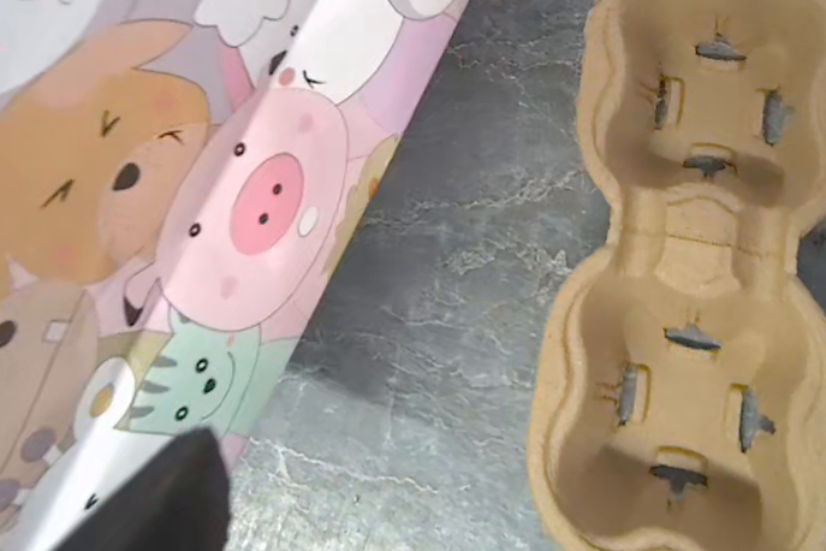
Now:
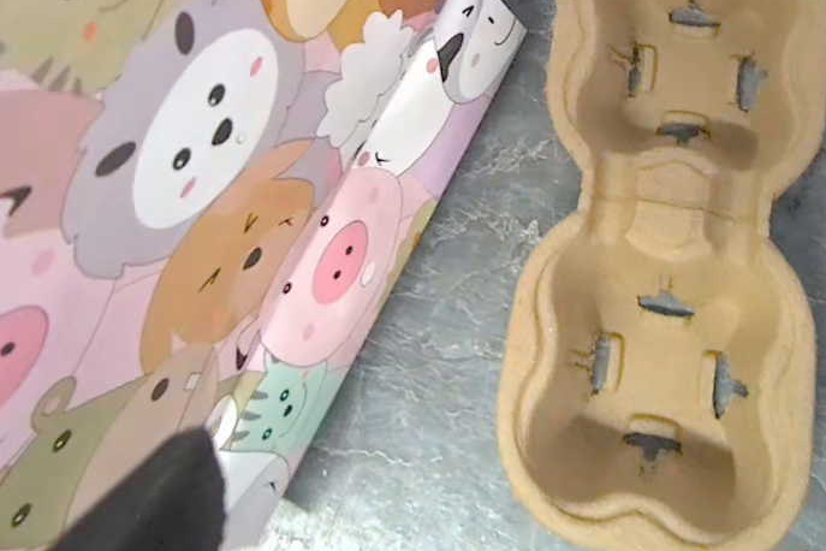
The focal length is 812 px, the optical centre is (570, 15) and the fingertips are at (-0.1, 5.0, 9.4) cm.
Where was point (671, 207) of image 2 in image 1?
[700, 243]
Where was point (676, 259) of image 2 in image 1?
[703, 294]
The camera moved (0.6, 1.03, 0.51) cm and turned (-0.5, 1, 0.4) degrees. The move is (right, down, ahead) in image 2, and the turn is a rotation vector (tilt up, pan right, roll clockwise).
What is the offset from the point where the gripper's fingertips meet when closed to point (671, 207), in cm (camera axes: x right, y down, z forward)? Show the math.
In image 1: (700, 243)
Lens distortion: small, but non-square pixels can throw off triangulation
Depth ≈ 29.3 cm
Right of the camera ≈ 3.7 cm
Down from the camera ≈ 6.5 cm
Offset = (right, down, depth) - fingertips = (3.7, 6.5, 29.3) - (-0.1, 5.0, 9.4) = (3.8, 1.5, 19.9) cm
Would closing now pinch that exact spot? no
